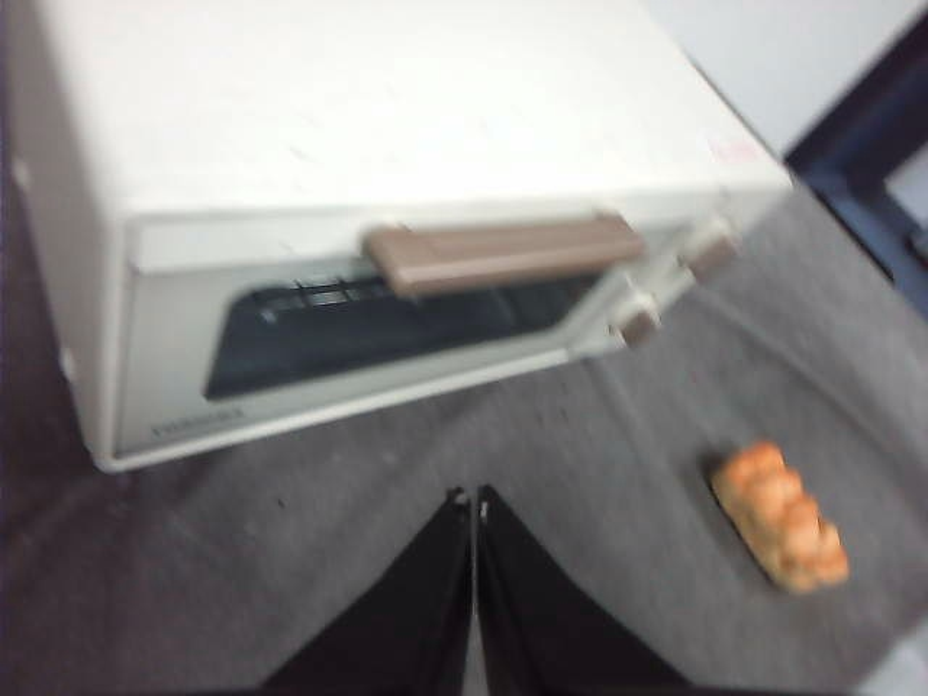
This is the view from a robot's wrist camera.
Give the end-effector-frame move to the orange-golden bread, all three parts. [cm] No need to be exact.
21 to the right; 20 down; 29 forward
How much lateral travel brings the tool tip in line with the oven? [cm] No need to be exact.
4 to the left
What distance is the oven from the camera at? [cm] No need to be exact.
23
